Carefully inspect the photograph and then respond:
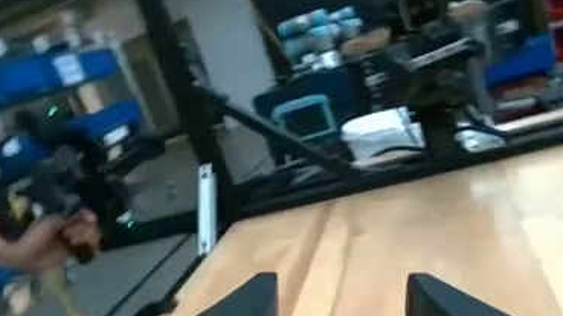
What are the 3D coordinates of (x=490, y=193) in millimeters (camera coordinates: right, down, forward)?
(268, 45, 618)

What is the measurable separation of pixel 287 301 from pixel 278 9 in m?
4.797

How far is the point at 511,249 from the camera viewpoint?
1.531ft

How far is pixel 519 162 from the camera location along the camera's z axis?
683 mm

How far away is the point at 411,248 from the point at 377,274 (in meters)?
0.056

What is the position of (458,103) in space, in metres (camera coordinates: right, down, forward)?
(0.262, -0.080, 0.727)

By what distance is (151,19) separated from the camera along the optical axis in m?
0.784

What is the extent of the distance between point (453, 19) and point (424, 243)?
0.328 m

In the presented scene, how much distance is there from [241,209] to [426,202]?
332 millimetres

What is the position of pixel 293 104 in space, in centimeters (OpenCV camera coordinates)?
(7.5, -29.9, 286.4)

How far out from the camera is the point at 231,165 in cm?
88.0

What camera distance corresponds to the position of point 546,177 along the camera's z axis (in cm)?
60.0

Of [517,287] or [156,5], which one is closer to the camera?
[517,287]

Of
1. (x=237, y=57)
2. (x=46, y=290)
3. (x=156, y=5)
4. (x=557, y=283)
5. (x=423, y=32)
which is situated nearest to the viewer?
(x=557, y=283)

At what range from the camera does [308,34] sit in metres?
2.897

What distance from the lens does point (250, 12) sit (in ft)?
16.922

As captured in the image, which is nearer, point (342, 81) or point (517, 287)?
point (517, 287)

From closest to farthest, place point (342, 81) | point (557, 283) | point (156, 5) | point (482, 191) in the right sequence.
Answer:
point (557, 283) < point (482, 191) < point (156, 5) < point (342, 81)

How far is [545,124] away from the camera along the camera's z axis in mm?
741

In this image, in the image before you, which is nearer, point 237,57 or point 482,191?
point 482,191

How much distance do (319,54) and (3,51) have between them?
2239mm

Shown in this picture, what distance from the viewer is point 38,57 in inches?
148.27

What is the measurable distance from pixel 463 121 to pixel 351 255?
311mm
